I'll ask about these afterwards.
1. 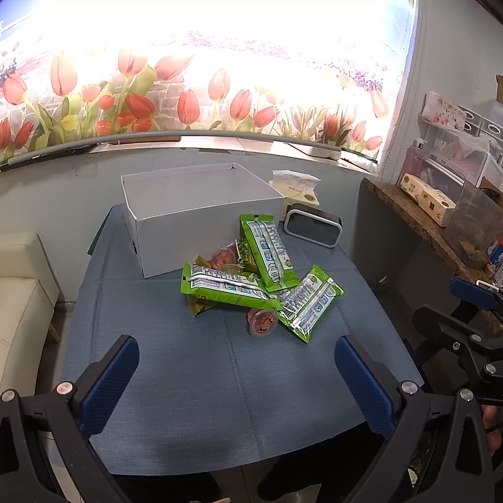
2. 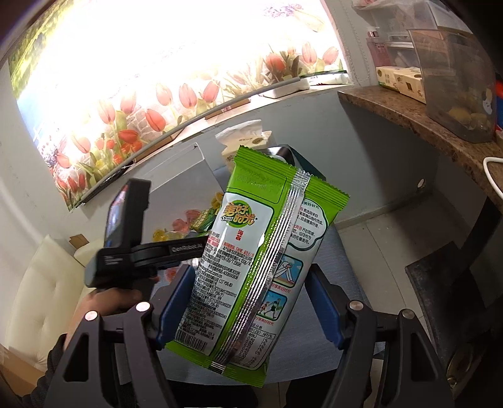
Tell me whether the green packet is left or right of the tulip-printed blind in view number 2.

Right

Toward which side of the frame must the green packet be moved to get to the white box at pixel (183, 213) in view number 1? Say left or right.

Left

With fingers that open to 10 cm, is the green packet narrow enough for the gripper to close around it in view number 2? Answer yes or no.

Yes

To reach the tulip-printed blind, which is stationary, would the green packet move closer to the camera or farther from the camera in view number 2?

Farther

